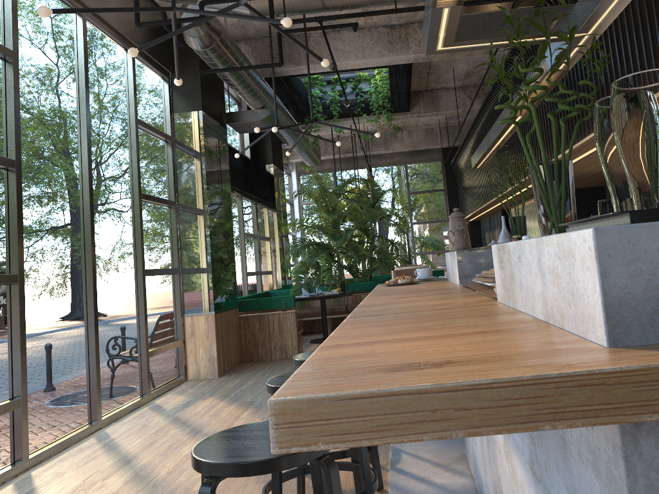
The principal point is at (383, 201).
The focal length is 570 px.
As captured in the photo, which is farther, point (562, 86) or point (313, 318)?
point (313, 318)

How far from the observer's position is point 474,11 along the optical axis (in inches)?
202

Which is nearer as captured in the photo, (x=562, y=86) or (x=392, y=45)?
(x=562, y=86)

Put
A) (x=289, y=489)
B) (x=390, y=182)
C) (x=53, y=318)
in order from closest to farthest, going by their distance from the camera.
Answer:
(x=289, y=489) → (x=53, y=318) → (x=390, y=182)

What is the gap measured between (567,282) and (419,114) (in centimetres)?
1050

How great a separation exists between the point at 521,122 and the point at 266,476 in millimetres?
2483

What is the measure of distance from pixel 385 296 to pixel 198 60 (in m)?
5.94

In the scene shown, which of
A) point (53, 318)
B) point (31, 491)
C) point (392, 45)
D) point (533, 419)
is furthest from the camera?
point (392, 45)

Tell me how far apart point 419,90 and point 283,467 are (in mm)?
10135

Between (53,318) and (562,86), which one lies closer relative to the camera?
(562,86)

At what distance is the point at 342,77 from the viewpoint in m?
11.4

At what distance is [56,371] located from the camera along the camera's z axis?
4435 millimetres

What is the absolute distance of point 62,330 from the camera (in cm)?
455

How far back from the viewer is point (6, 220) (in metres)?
4.02

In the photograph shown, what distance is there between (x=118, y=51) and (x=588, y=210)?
22.2 feet

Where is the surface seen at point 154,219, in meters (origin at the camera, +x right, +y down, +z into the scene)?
(-2.61, 0.20, 6.48)

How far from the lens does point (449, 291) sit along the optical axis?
2162mm

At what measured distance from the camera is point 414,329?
109cm

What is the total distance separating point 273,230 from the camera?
10994mm

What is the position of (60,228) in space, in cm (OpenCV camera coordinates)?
(-264, 22, 466)

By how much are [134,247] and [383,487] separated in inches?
159

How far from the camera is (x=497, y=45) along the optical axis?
316cm

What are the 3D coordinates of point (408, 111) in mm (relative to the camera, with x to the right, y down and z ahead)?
(472, -1751, 11142)
